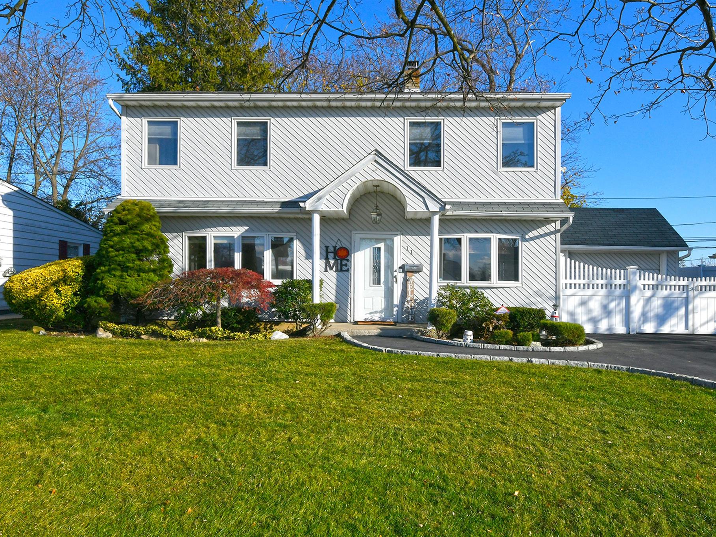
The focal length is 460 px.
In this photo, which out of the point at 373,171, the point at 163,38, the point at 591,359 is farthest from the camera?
the point at 163,38

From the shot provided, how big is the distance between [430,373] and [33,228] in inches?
554

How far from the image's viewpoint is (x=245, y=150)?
39.4 ft

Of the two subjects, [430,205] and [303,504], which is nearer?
[303,504]

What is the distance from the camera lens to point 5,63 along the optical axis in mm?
4989

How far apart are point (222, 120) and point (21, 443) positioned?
9427 millimetres

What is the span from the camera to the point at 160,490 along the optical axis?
11.3 ft

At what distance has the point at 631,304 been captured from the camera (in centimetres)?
1109

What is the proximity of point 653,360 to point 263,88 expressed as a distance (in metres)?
16.1

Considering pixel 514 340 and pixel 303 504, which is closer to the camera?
pixel 303 504

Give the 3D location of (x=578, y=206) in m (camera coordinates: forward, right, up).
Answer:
(23.25, 11.25, 3.17)

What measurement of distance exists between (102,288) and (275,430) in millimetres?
7308

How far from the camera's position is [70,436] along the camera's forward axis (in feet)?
14.4

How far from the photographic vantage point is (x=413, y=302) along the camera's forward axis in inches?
453

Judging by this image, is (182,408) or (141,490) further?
(182,408)

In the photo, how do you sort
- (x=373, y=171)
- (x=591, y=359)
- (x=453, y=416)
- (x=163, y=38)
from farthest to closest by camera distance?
(x=163, y=38) > (x=373, y=171) > (x=591, y=359) > (x=453, y=416)

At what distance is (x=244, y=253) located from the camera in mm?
11680

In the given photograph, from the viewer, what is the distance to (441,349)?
8510mm

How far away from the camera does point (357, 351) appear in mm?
8231

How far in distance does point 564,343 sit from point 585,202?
18017 millimetres

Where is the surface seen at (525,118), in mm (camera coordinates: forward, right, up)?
(11507, 4212, 3767)

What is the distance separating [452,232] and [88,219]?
62.0ft

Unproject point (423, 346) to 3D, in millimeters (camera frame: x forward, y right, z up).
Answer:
(8770, 1259, -1481)
